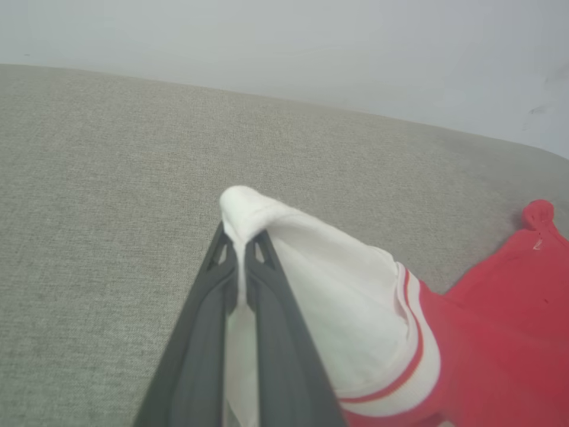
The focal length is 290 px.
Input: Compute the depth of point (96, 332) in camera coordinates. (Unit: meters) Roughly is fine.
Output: About 0.15 m.
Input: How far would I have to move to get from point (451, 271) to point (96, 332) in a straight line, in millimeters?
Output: 259 mm
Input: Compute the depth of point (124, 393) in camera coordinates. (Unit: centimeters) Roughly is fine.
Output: Estimated at 14 cm.
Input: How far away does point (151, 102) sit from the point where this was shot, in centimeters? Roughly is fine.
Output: It's roughly 32 cm from the lens.
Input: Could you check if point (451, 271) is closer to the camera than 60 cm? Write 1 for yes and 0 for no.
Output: 1
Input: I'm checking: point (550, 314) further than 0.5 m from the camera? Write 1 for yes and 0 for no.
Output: 0
